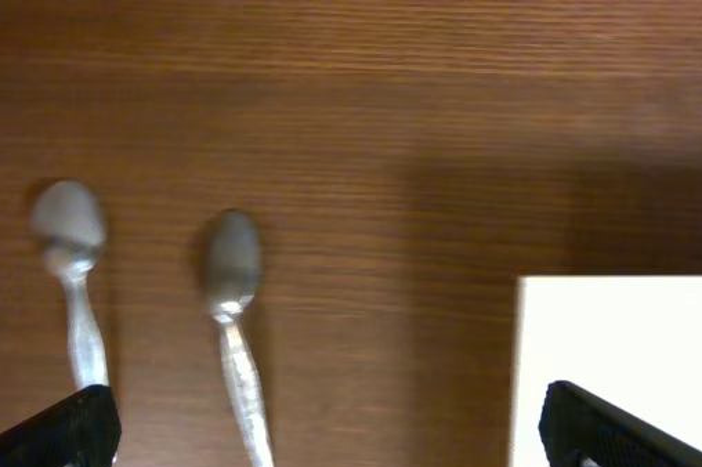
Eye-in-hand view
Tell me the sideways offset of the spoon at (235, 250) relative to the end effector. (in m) Maybe 0.042m left.
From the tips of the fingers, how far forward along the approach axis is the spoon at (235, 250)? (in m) Close to 0.107m.
